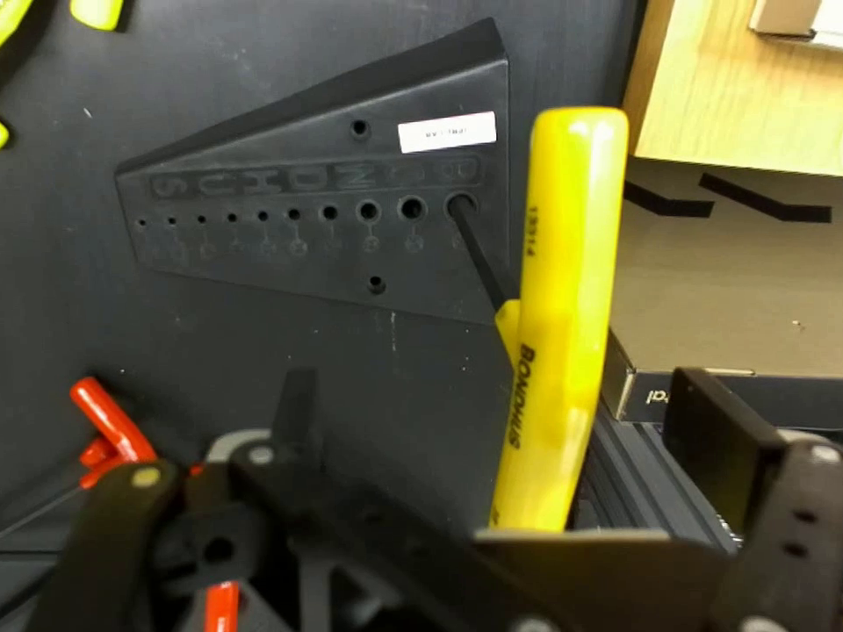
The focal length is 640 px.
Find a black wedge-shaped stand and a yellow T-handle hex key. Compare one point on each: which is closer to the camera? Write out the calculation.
Black wedge-shaped stand: at (294, 202), depth ≈ 31.3 cm
Yellow T-handle hex key: at (566, 290), depth ≈ 13.7 cm
Comparison: 13.7 < 31.3
Closer: yellow T-handle hex key
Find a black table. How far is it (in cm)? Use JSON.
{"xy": [22, 263], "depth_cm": 35.6}
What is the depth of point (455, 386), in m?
0.40
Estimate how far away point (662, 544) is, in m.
0.10
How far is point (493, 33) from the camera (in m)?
0.30
